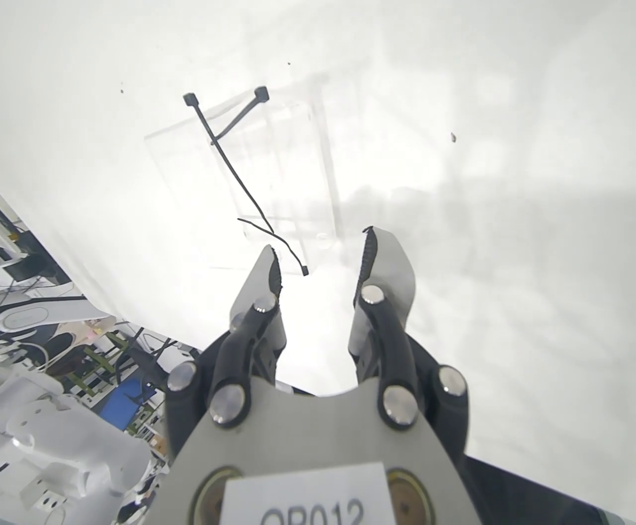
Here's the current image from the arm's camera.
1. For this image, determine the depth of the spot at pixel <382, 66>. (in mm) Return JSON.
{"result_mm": 103}
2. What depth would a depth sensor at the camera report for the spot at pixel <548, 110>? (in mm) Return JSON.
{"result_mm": 88}
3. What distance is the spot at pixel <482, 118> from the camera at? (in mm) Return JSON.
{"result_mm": 98}
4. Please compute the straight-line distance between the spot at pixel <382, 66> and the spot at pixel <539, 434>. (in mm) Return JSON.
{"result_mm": 268}
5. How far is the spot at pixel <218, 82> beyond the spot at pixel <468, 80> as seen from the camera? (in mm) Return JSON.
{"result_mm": 46}
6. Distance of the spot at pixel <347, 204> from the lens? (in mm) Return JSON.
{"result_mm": 145}
